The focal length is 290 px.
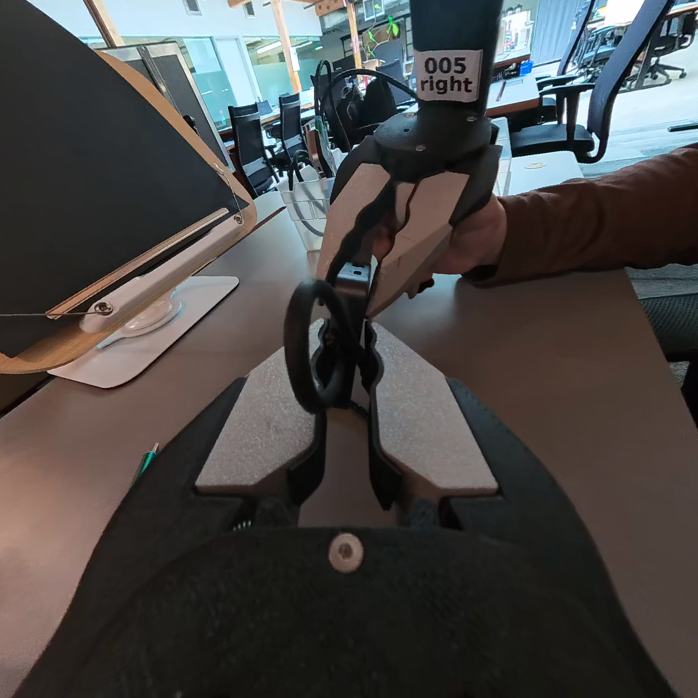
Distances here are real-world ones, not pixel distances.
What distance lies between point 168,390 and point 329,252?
0.778 feet

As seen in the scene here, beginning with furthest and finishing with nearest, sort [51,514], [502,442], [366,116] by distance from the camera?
[366,116], [51,514], [502,442]

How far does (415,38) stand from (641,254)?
0.274 metres

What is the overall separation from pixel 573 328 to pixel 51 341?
41.2 centimetres

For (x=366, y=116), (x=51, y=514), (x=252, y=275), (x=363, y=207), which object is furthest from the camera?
(x=366, y=116)

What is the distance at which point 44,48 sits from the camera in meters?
0.293

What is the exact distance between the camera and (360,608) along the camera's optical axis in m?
0.044

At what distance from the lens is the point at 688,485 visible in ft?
0.488

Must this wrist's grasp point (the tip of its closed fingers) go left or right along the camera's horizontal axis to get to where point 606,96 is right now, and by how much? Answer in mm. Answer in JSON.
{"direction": "right", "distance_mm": 1294}

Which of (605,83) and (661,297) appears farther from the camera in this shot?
(605,83)

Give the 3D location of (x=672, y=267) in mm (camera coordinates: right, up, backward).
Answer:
(1513, 384, -1372)

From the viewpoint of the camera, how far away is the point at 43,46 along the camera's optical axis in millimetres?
293

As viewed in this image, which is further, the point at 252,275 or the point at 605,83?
the point at 605,83

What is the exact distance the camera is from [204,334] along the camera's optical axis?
14.06 inches

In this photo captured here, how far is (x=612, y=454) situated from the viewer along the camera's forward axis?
0.166m

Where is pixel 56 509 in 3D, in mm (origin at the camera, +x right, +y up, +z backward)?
(-217, -119, -217)

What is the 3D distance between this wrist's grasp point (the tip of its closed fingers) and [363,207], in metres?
0.068

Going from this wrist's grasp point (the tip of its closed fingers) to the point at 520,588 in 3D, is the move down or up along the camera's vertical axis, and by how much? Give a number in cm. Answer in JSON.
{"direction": "down", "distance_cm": 5.2}

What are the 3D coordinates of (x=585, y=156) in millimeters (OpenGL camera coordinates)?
(1321, 1077, -1638)

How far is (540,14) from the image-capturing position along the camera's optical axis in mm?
4365

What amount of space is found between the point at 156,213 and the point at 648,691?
0.399 m

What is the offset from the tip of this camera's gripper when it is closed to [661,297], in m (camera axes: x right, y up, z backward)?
(0.350, 0.043, -0.176)

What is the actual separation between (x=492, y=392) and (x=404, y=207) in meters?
0.143

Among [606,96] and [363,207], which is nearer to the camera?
[363,207]

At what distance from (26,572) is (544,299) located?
0.443m

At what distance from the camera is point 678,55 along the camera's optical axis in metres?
4.152

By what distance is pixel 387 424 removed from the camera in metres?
0.079
